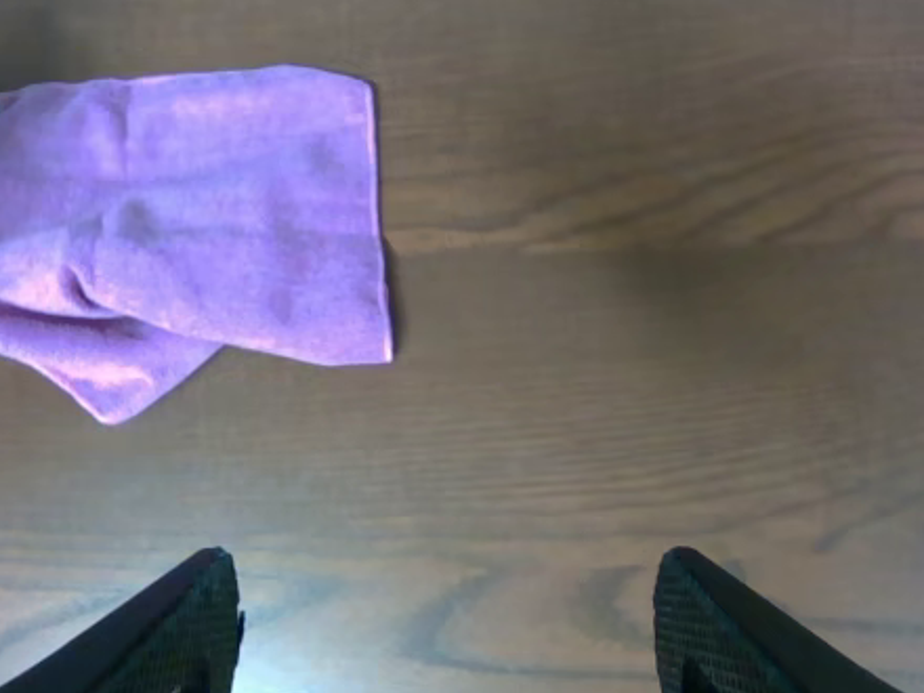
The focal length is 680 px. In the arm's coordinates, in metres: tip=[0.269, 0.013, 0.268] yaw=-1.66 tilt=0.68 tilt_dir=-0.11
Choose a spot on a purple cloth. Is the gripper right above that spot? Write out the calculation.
Purple cloth: at (148, 217)
Going straight down, the gripper lands at: (431, 546)
Error right in the picture ≈ -0.154 m
Error up in the picture ≈ 0.169 m
Picture right, in the arm's axes = (cos(yaw), sin(yaw)) = (cos(-1.66), sin(-1.66)) = (-0.089, -0.996)
Picture up, in the arm's axes = (-sin(yaw), cos(yaw)) = (0.996, -0.089)
Move = error right · picture right + error up · picture up = -0.154 · (-0.089, -0.996) + 0.169 · (0.996, -0.089) = (0.182, 0.138) m
Target = tip + move = (0.269, 0.013) + (0.182, 0.138) = (0.451, 0.151) m
Length of the move = √(0.182² + 0.138²) = 0.228 m
Lined up (within 0.02 m)? 0.228 ≥ 0.02, so no
